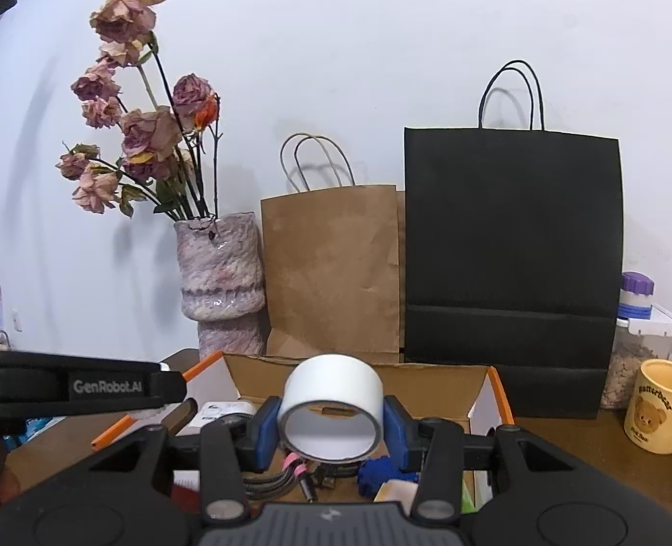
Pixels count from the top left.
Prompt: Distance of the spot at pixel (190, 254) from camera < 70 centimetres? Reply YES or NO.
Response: YES

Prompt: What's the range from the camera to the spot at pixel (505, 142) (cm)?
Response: 33.8 centimetres from the camera.

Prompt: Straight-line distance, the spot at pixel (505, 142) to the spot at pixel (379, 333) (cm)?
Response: Around 28.2 centimetres.

